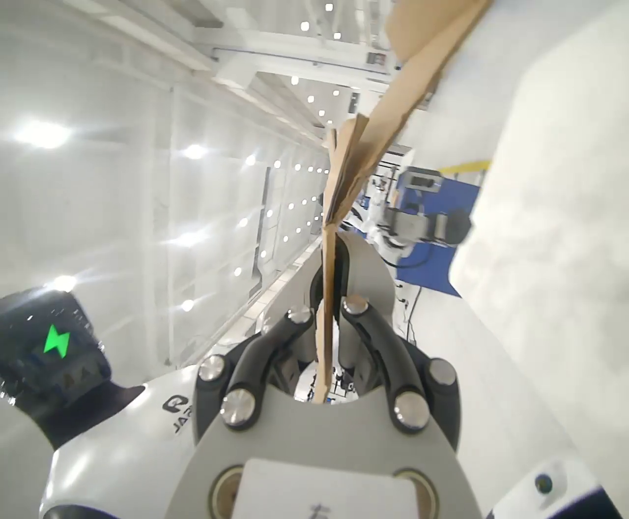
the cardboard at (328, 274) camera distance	0.1 metres
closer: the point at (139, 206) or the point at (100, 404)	the point at (100, 404)
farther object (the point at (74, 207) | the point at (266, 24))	the point at (266, 24)
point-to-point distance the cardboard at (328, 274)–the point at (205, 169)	4.9 metres
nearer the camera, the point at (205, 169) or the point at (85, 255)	the point at (85, 255)
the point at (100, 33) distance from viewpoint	2.5 metres
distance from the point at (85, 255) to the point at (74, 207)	0.6 metres
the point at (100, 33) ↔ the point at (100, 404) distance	4.4 metres
